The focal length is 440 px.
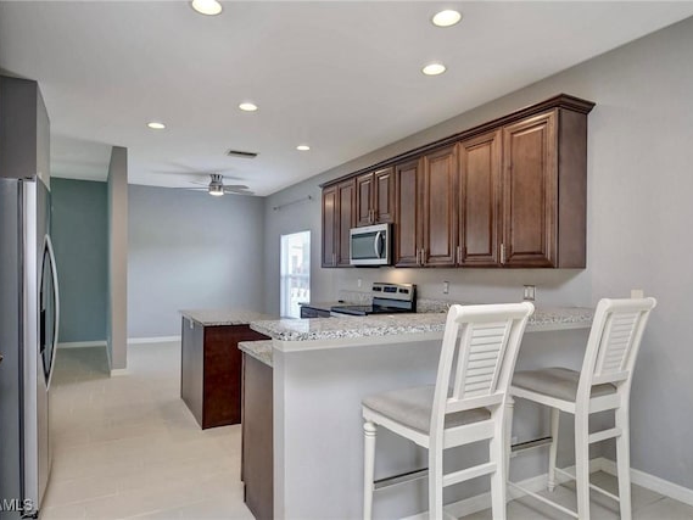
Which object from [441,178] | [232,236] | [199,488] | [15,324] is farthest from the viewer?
[232,236]

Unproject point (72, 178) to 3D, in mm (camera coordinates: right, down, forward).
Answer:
(-4424, -1316, 6993)

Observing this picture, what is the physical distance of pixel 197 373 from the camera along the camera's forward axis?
3690mm

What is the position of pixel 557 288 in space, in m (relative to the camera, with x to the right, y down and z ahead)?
(1.45, 0.19, 3.04)

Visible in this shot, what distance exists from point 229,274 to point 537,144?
6497 mm

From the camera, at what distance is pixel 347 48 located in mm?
2630

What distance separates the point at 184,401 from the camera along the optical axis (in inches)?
164

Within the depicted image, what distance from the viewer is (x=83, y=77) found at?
9.91 feet

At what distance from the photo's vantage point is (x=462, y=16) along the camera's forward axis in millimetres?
2301

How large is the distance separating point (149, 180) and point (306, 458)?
249 inches

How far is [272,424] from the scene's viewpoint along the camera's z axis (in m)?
1.97

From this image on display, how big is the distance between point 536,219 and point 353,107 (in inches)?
70.0

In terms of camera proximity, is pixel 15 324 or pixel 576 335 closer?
pixel 15 324

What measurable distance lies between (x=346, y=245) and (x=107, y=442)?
9.43ft

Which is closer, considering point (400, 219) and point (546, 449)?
point (546, 449)

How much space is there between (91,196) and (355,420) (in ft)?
22.8

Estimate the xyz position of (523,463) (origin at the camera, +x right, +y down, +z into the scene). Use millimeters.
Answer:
(995, 1147, 2491)

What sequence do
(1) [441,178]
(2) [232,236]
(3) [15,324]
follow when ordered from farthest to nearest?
(2) [232,236]
(1) [441,178]
(3) [15,324]

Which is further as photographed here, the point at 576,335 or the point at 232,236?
the point at 232,236

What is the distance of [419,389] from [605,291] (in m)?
1.54

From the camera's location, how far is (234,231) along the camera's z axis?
828 centimetres

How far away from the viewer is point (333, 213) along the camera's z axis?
5.15 meters

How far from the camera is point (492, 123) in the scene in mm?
3068
